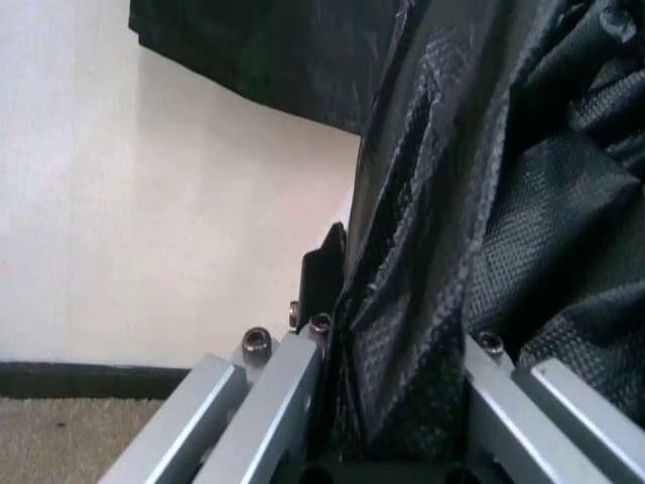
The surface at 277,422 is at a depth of 0.065 metres.
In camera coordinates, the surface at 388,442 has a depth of 0.079 metres.
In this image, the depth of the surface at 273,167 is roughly 0.379 metres.
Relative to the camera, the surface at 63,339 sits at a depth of 0.412 metres.
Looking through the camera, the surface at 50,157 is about 0.306 metres away.
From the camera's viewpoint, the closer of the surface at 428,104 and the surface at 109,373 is the surface at 428,104.
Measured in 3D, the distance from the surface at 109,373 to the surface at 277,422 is 0.499 metres.
